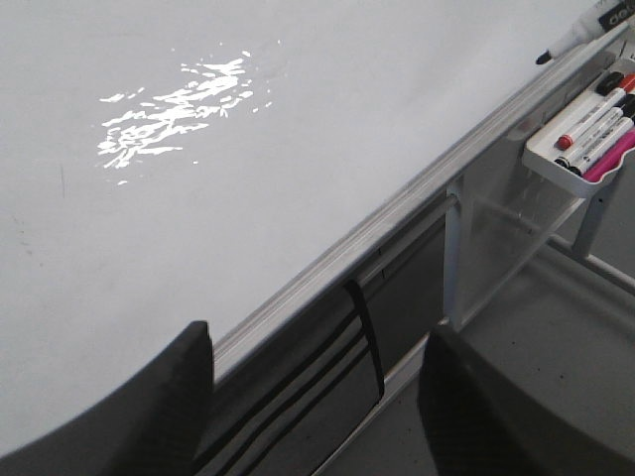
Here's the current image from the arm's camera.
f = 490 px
For the TCP to aim directly at the marker @ (591, 19), the required in-plane correction is 0.13 m to the right and 0.08 m up.
Along the gripper's pointing direction, the marker @ (591, 19) lies ahead of the fingertips by 0.15 m.
